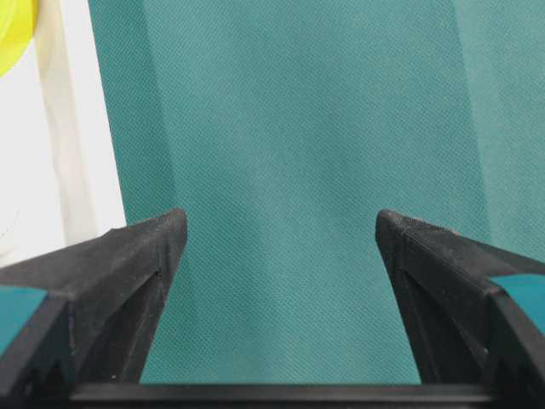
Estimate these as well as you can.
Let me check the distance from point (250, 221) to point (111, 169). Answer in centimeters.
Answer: Roughly 6.1 centimeters.
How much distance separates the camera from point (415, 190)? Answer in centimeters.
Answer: Roughly 21.9 centimeters.
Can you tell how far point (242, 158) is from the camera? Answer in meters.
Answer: Roughly 0.227 meters.
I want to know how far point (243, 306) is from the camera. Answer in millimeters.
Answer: Roughly 223 millimeters.
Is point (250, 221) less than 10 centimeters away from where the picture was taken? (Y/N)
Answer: N.
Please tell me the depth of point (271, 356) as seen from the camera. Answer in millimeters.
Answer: Roughly 220 millimeters.
